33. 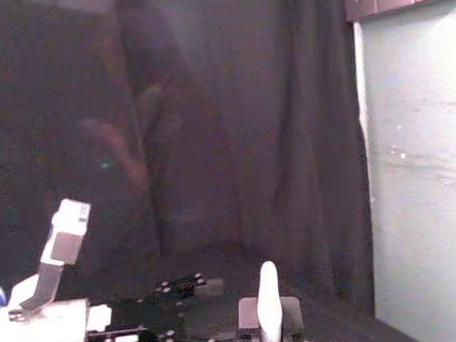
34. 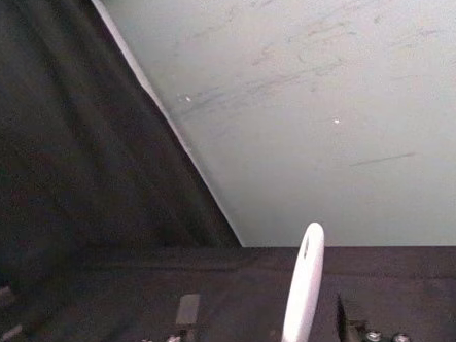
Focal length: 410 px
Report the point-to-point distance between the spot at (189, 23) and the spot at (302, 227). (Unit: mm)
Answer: 504
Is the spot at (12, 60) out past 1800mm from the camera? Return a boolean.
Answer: false
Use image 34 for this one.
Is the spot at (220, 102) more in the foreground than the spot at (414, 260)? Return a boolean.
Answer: false
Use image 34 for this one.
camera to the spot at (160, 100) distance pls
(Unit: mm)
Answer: 975
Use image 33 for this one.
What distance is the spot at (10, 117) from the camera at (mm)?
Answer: 770
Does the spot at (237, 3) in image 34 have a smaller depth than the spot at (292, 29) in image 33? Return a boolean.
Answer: true
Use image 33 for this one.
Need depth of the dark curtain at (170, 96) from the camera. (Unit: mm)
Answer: 860
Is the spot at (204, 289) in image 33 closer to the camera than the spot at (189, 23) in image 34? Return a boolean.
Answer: true
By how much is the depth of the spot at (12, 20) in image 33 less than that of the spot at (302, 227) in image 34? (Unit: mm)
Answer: 188
